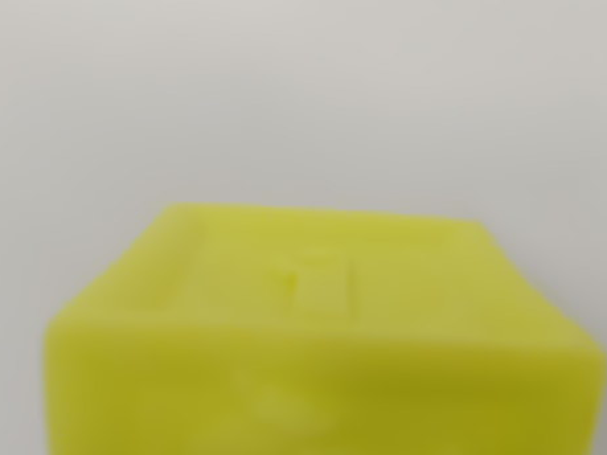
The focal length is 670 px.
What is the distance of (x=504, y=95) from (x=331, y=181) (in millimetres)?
63

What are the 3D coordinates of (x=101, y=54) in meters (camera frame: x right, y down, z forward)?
(-0.065, -0.055, 0.219)

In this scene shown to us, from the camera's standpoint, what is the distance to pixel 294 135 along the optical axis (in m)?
0.224

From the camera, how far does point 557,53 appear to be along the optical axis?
21.6 centimetres

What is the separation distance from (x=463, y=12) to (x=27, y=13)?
13.8 cm

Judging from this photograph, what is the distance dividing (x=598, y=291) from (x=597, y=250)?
1.5cm

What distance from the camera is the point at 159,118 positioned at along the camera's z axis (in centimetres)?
22.4

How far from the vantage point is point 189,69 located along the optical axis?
21.9cm

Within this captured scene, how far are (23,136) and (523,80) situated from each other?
0.542 ft

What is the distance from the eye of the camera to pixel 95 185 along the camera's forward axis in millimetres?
230

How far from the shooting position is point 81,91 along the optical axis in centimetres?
22.2

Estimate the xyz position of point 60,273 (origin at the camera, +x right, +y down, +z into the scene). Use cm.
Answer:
(-8.6, 1.6, 23.8)

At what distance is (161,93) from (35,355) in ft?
0.350

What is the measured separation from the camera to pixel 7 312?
9.51 inches

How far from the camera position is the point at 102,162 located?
0.747 feet

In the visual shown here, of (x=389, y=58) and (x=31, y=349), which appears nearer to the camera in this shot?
(x=389, y=58)

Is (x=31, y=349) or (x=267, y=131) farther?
(x=31, y=349)

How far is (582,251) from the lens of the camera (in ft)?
0.762

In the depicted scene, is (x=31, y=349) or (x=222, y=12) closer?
(x=222, y=12)

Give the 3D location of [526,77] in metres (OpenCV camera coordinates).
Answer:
(0.072, -0.049, 0.218)
